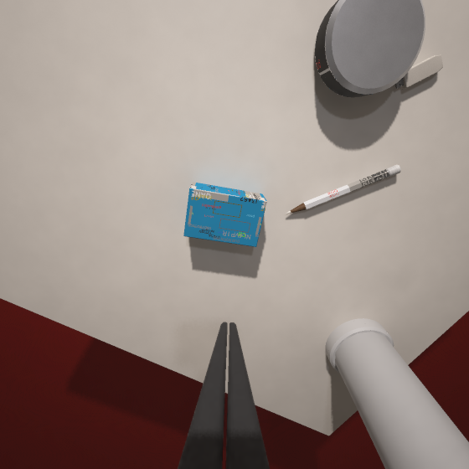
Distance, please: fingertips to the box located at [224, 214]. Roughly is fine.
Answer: around 196 mm
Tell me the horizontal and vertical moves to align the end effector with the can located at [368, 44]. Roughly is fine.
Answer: 114 mm right and 126 mm up
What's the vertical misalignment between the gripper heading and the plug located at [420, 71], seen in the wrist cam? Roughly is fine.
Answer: 112 mm up
